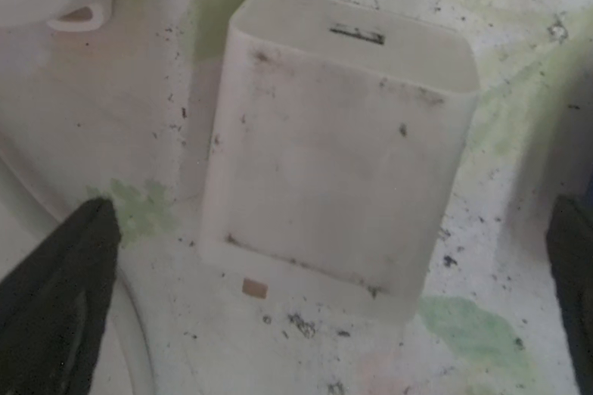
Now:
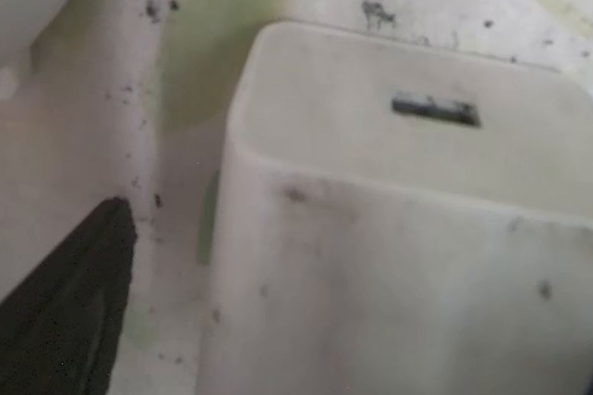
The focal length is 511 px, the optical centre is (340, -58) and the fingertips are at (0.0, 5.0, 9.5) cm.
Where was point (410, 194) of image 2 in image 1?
[324, 59]
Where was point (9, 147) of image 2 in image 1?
[93, 68]
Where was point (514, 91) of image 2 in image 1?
[413, 34]
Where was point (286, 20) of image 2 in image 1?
out of view
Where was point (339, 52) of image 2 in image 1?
[304, 1]
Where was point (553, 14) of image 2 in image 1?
out of view
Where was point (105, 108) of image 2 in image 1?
[154, 43]
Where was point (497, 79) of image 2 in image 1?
[403, 26]
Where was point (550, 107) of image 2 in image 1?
[435, 44]
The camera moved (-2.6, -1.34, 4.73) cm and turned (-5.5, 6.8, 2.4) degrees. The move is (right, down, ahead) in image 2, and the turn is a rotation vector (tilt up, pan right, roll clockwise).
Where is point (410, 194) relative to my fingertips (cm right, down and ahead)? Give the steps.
Same point in image 1: (324, 59)
Lens distortion: small
With the camera's turn undone = (324, 59) rotated by (5.5, -6.8, -2.4) degrees = (267, 11)
Parallax in y = 11 − 194 = -183 px
Pixels from centre = 11 − (-58) = 69 px
Depth = (focal length × move down − pixels from centre × move ahead) / parallax = (511 × (-1.34) − 69 × 4.73) / (-183) = (-684.74 − 326.37) / (-183) = -1011.11 / (-183) = 5.5 cm
Right of the camera = (x − centre x) × depth / focal length = (410 − 340) × 5.5 / 511 = 0.8 cm
Down from the camera = (y − centre y) × depth / focal length = (194 − (-58)) × 5.5 / 511 = 2.7 cm
From the fingertips = (right, down, depth) − fingertips = (0.8, 2.7, 5.5) − (0.0, 5.0, 9.5) = (0.8, -2.3, -4.0) cm
Between the fingers? no
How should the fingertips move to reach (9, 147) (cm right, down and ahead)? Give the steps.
Same point in image 1: (93, 68)
Lens distortion: small
With the camera's turn undone = (93, 68) rotated by (5.5, -6.8, -2.4) degrees = (24, 36)
Parallax in y = 36 − 147 = -111 px
Pixels from centre = 36 − (-58) = 94 px
Depth = (focal length × move down − pixels from centre × move ahead) / parallax = (511 × (-1.34) − 94 × 4.73) / (-111) = (-684.74 − 444.62) / (-111) = -1129.36 / (-111) = 10.2 cm
Right of the camera ≈ -6.6 cm
Down from the camera ≈ 3.8 cm
From the fingertips = (right, down, depth) − fingertips = (-6.6, 3.8, 10.2) − (0.0, 5.0, 9.5) = (-6.6, -1.2, 0.7) cm
Between the fingers? no
